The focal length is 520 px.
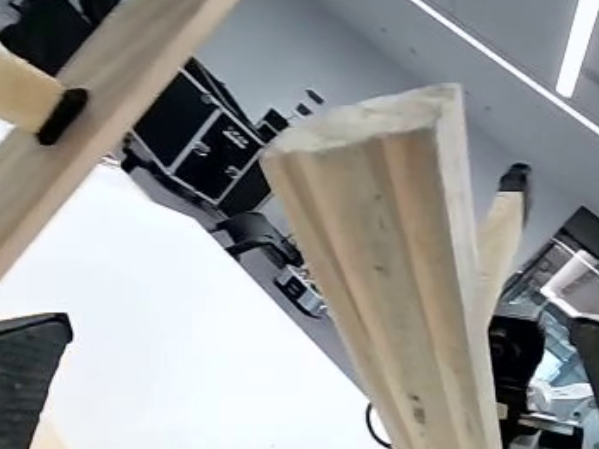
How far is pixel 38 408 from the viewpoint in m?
0.08

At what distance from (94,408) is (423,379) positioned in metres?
0.23

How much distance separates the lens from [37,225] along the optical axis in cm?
24.9

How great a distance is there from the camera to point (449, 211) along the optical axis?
0.11 meters

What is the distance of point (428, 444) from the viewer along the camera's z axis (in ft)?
0.58

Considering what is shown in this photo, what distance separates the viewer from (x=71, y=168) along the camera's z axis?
9.80 inches

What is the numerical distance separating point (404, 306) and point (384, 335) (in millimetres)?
15

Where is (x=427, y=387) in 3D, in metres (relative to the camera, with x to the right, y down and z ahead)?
(0.039, 0.050, 0.155)

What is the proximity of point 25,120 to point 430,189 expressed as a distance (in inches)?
7.52

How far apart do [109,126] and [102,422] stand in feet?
0.55

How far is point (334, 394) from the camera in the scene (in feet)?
2.12

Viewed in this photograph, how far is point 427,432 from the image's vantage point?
0.563ft

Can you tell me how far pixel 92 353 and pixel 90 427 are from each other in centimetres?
7.3

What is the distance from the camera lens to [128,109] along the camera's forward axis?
256 millimetres

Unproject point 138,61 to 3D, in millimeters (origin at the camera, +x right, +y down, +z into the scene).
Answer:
(-74, -74, 255)

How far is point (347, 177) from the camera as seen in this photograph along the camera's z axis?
11.4 centimetres

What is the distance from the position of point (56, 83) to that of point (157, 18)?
5.7 cm

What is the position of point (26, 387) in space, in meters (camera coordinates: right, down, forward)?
(-0.040, 0.024, 0.076)
